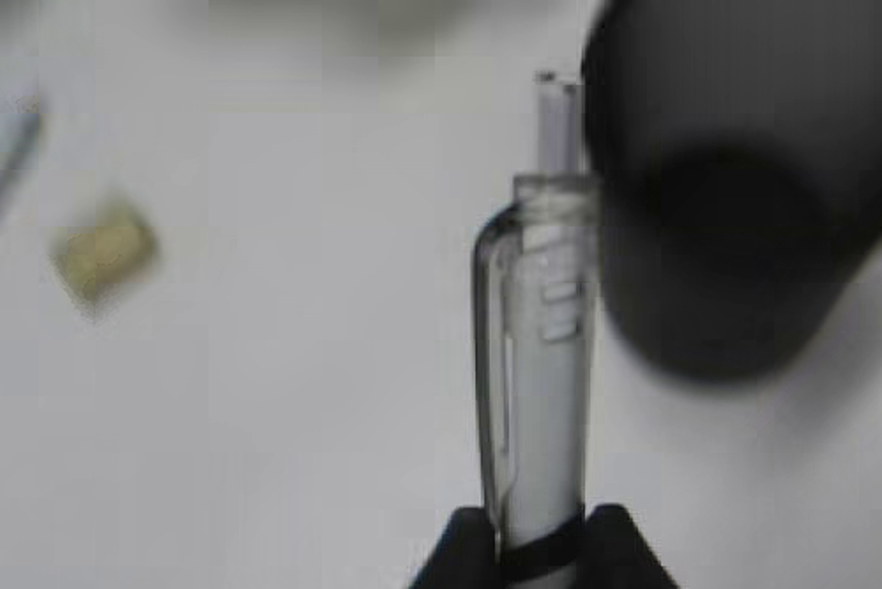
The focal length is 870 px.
> With only the camera's flash as light, would the pen at [534, 257] receive less flash light than the boxy yellow eraser at [101, 255]?
No.
> If this photo were rotated 180 degrees, which side of the boxy yellow eraser at [101, 255] would the pen at [534, 257] be on: right or left?
Left.
> Counting the boxy yellow eraser at [101, 255] and the pen at [534, 257], how many lie further left in the image than the pen at [534, 257]: one or none?
One.
> If this photo were converted to a disparity image with closer points shown lighter, which would be darker, the boxy yellow eraser at [101, 255] or the pen at [534, 257]?
The boxy yellow eraser.
